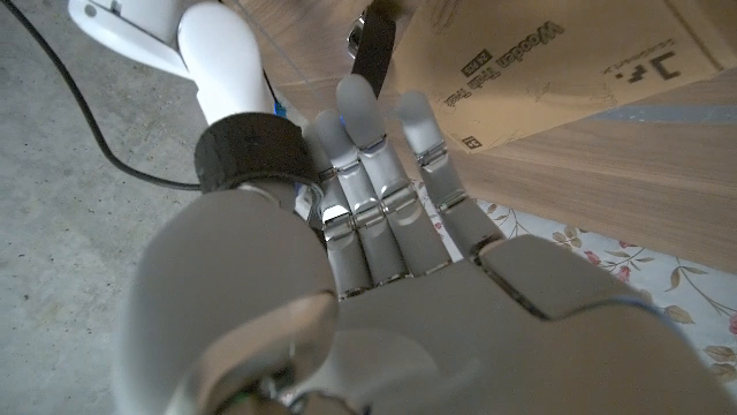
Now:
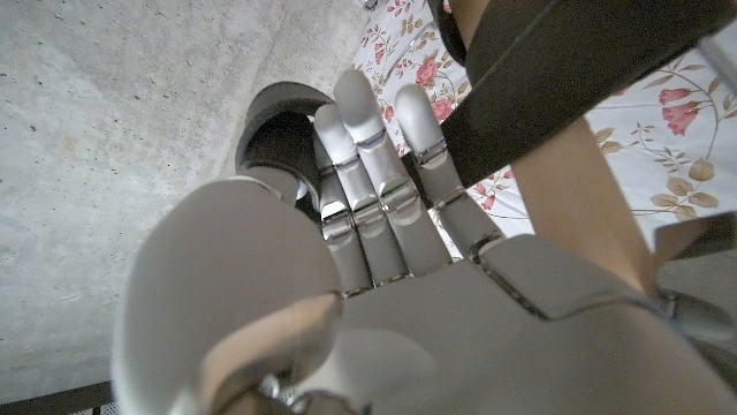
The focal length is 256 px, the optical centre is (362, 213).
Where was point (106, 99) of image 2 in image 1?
[106, 267]
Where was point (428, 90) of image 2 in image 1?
hidden
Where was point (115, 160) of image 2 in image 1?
[94, 320]
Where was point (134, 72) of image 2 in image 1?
[140, 244]
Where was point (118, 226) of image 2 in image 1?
[69, 389]
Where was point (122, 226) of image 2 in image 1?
[74, 389]
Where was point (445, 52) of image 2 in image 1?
hidden
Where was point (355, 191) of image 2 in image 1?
moved
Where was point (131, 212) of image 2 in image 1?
[91, 372]
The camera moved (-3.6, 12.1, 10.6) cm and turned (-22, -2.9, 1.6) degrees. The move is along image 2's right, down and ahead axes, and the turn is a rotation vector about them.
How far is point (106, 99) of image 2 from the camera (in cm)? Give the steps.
Same point in image 1: (106, 267)
Lens distortion: small, but non-square pixels can throw off triangulation
Depth by eye ~ 58.2 cm
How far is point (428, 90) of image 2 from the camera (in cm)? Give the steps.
Same point in image 1: hidden, so can't triangulate
Depth by eye ~ 57.6 cm
